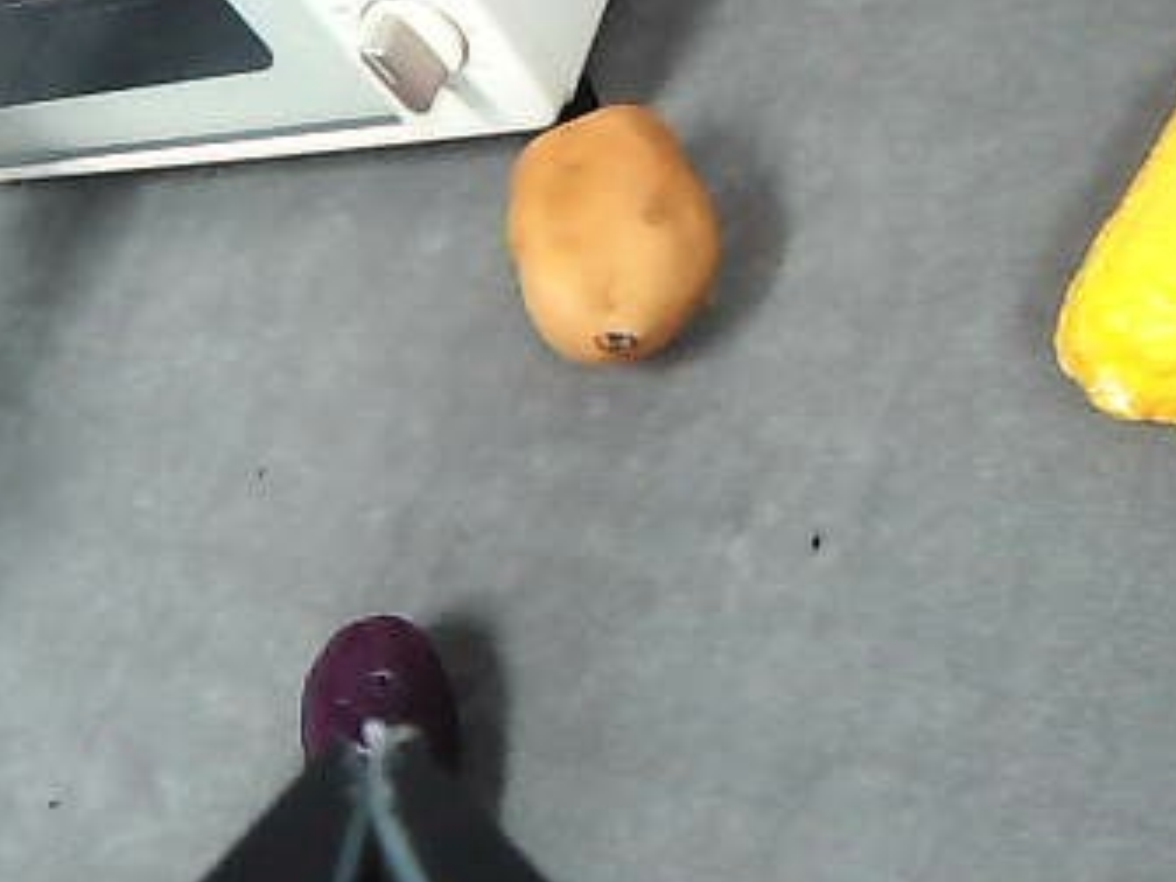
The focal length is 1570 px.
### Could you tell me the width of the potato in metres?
0.063

